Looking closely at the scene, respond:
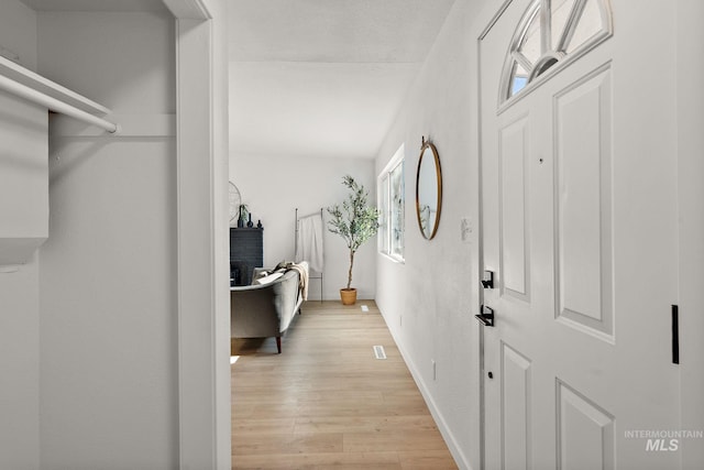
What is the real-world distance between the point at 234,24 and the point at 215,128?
1172 millimetres

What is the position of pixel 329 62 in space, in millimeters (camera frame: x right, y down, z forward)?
(-158, -1209, 2730)

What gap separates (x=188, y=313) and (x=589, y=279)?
4.05ft

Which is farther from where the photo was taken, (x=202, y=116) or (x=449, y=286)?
(x=449, y=286)

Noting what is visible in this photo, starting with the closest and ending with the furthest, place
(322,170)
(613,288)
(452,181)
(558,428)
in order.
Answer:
(613,288) → (558,428) → (452,181) → (322,170)

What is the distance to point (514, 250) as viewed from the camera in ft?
4.41

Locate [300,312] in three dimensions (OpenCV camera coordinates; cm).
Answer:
(-74, 111, 561)

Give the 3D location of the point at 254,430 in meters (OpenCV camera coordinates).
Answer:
(-0.58, 1.16, 2.31)

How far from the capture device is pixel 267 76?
10.3ft

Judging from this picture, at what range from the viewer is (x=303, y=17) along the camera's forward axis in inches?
83.4

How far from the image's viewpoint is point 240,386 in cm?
296

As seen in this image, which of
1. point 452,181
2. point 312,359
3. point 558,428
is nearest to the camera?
point 558,428

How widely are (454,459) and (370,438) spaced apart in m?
0.48

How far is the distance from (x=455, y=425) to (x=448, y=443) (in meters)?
0.18

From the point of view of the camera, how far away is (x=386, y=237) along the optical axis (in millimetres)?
5734

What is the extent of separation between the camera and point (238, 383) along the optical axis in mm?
3018

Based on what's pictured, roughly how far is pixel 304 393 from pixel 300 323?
2162mm

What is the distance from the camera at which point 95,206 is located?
1.40 meters

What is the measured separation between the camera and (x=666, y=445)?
753mm

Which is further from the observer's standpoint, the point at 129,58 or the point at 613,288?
the point at 129,58

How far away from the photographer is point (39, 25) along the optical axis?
1.42 m

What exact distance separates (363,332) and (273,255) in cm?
276

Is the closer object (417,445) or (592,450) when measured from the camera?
(592,450)
